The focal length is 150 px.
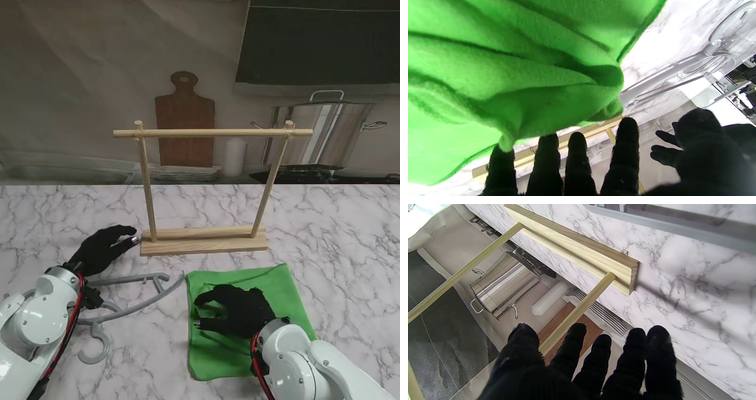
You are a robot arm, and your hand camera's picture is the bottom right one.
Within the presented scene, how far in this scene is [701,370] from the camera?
33.5 cm

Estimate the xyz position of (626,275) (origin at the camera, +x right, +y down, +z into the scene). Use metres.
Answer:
(0.068, -0.047, 0.212)

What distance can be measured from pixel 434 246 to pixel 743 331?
1.085 m

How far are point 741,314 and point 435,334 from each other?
84.6 cm

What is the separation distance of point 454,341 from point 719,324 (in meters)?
0.740

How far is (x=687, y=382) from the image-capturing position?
40.1 cm

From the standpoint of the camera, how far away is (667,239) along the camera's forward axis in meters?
0.140

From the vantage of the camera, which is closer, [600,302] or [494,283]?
[600,302]

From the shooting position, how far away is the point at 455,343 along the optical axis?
1.767 ft

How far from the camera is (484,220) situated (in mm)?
730

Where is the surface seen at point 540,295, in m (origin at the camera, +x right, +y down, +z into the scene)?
(-0.150, -0.050, 0.580)

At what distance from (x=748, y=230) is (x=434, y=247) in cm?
103.6

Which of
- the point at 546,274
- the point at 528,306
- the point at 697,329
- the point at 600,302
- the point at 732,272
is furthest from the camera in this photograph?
the point at 546,274

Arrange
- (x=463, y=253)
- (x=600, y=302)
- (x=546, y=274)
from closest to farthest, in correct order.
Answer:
(x=600, y=302) → (x=546, y=274) → (x=463, y=253)

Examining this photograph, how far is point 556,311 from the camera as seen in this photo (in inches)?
21.18

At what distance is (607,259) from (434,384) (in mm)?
687

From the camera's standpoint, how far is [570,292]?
1.807ft

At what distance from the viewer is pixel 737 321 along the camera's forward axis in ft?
0.515

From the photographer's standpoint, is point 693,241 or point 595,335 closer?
point 693,241

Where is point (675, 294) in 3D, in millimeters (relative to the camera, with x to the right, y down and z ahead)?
(127, -18, 194)

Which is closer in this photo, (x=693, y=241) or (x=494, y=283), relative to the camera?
(x=693, y=241)

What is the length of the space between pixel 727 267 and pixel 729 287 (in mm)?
23

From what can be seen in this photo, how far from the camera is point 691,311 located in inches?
7.88
